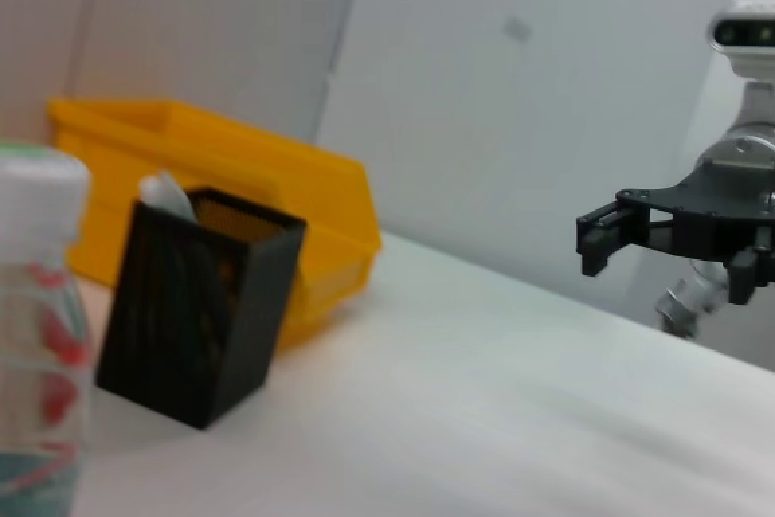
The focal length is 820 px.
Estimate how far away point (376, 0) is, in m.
0.944
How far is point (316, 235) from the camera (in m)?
0.669
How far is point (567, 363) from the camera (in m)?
0.701
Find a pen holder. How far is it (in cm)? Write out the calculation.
Pixel: (204, 285)
Edge pixels: (167, 415), (227, 195)
Apparent span = √((227 - 167)² + (415 - 195)²) = 228 px
Actual span ≈ 13.2 cm
Depth = focal length · actual span / apparent span = 820 · 13.2 / 228 = 47.5 cm
